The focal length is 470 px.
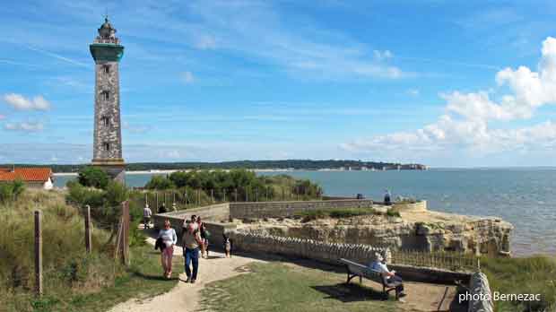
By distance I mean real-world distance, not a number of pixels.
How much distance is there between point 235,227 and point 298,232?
31.6 feet

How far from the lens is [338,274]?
13.0 m

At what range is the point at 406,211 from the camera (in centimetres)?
3428

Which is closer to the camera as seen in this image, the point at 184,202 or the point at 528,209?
the point at 184,202

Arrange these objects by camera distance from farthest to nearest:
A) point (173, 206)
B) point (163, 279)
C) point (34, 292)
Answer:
point (173, 206), point (163, 279), point (34, 292)

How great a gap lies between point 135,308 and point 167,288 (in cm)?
152

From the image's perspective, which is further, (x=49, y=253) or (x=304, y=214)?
(x=304, y=214)

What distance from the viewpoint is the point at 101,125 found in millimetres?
36188

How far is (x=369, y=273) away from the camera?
34.9 ft

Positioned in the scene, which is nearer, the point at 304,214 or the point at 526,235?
the point at 304,214

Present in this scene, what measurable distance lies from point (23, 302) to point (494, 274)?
38.1 feet

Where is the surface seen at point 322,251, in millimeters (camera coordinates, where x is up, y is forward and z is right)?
(-2983, 14805, 1386)

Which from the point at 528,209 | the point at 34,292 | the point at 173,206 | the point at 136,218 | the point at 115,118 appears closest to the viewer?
the point at 34,292

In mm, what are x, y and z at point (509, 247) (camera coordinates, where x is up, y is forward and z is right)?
(-6386, 32938, 16106)

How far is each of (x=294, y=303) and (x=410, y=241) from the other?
2095 cm

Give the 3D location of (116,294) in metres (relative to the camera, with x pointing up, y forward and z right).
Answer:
(-2.93, 10.02, -3.42)

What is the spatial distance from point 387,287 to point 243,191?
25.0 m

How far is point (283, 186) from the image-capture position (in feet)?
126

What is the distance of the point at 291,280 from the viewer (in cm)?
1184

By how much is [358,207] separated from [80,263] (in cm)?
2394

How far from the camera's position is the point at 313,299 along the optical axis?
1006cm

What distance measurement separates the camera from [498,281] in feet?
37.3

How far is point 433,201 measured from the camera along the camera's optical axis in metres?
74.5
